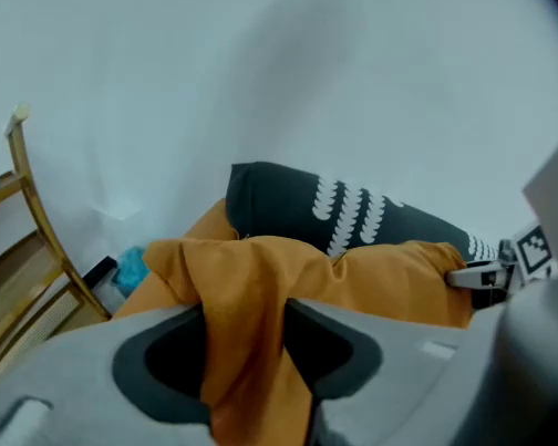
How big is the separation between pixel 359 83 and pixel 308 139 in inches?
7.12

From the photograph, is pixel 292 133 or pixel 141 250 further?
pixel 141 250

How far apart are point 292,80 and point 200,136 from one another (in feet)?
0.880

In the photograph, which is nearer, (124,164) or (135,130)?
(135,130)

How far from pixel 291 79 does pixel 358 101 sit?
15.9cm

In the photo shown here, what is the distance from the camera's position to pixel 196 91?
12.60 inches

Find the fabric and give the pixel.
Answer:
(250,362)

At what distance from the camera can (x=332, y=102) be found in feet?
1.092

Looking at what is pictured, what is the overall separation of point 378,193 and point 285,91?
34.7 cm

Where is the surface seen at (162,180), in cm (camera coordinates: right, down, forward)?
(-37.3, -13.9, 44.8)

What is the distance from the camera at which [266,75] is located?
307 millimetres

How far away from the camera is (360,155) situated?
1.275ft

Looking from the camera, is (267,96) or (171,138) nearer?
(267,96)

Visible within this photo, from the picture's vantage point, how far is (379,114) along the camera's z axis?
1.096ft

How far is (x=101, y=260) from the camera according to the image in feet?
1.749

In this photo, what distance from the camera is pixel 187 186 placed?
455 millimetres

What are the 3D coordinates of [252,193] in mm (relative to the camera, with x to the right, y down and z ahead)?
(-60, -70, 381)

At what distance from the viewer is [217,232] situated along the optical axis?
33.2 centimetres
